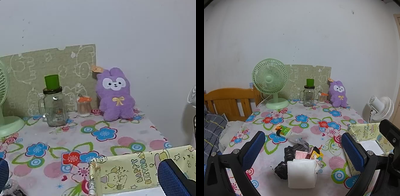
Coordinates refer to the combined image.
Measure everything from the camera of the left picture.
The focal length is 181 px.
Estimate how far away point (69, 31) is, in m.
0.692
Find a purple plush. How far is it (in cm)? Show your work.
Position in the image: (115, 95)
Edges: (99, 98), (130, 91)
Size in the image = √((130 - 99)² + (98 - 91)²) = 32 px
Physical size ≈ 12.6 cm
Distance from the camera = focal length · physical size / size in the image = 181 · 12.6 / 32 = 71.3 cm
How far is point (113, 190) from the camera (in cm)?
31.7
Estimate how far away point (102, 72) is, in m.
0.729
